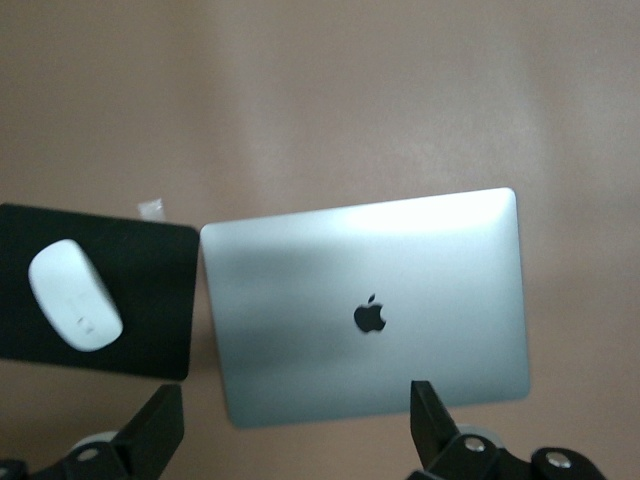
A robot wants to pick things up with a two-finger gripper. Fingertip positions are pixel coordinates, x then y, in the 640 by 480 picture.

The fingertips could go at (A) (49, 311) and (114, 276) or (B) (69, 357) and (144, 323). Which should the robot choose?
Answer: A

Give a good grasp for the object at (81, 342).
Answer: [[57, 335], [133, 302]]

